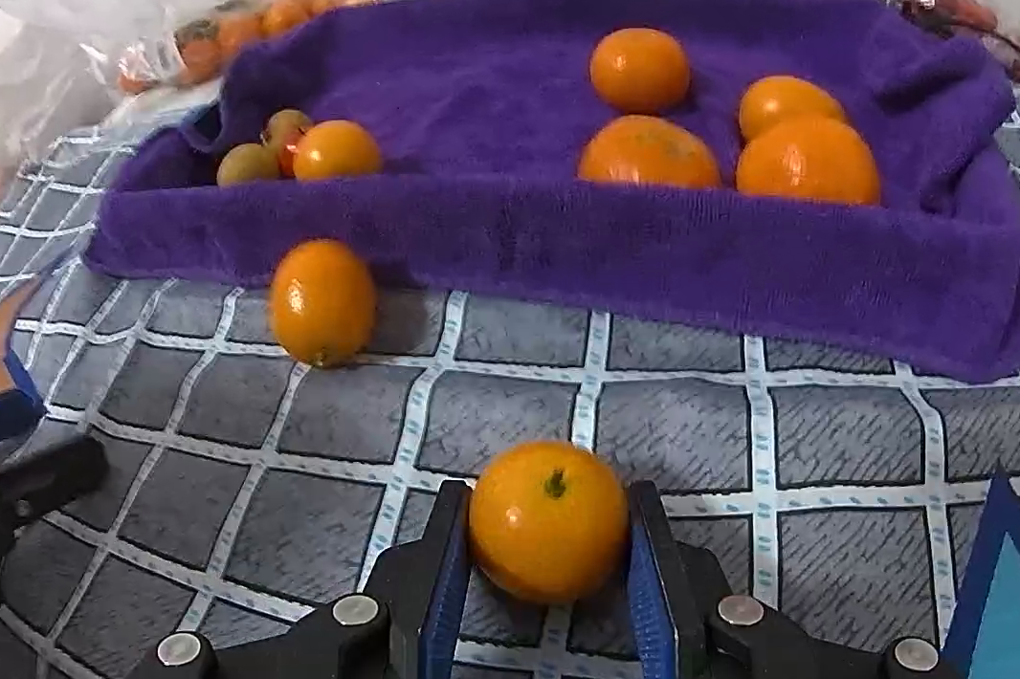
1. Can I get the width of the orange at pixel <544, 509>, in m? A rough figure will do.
about 0.03m
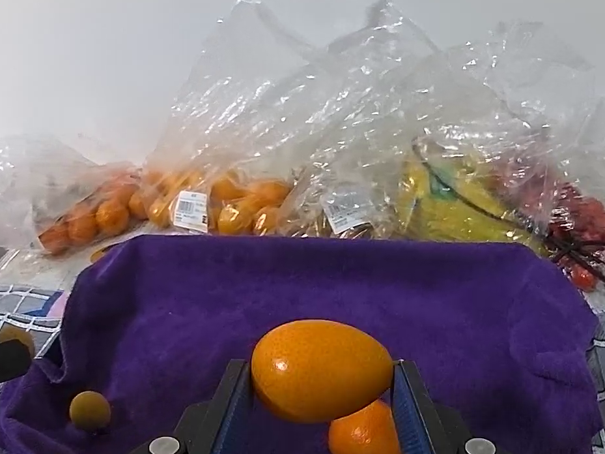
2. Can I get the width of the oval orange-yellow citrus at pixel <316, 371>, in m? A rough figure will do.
about 0.04m
